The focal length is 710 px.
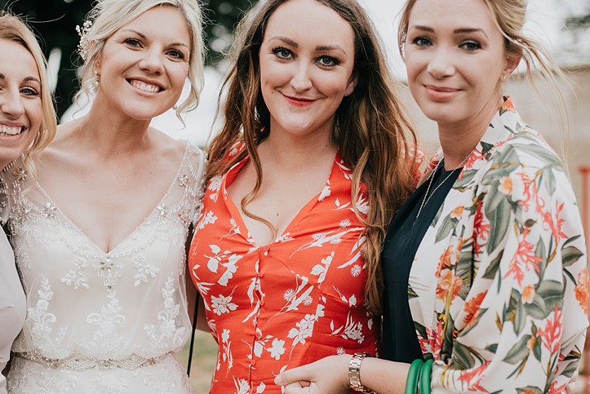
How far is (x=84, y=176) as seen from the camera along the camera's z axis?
2691mm

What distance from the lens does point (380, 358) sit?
245 centimetres

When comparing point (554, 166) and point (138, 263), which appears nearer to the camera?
point (554, 166)

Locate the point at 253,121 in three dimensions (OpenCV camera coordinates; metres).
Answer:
(-0.18, -0.32, 3.03)

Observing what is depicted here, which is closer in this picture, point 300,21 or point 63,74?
point 300,21

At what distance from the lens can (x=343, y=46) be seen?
273cm

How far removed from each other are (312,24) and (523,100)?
3691mm

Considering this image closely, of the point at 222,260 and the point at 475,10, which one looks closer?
the point at 475,10

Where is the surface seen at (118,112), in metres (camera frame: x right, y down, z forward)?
(-0.70, -0.34, 2.77)

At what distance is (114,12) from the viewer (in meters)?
2.67

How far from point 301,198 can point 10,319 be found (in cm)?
118

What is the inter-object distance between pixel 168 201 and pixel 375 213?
31.6 inches

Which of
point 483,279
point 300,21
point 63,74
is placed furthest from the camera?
point 63,74

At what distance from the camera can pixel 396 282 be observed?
227cm

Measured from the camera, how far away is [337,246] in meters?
2.50

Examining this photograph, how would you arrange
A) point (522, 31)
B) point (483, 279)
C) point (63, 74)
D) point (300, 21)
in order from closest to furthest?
point (483, 279), point (522, 31), point (300, 21), point (63, 74)

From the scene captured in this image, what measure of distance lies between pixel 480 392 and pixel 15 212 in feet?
5.55

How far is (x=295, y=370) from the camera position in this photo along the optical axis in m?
2.29

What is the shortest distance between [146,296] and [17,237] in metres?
0.51

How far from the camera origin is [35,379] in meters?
2.38

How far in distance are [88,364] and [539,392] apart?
57.6 inches

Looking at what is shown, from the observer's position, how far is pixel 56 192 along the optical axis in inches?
102

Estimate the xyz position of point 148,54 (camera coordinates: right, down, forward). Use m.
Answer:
(-0.56, -0.54, 2.67)
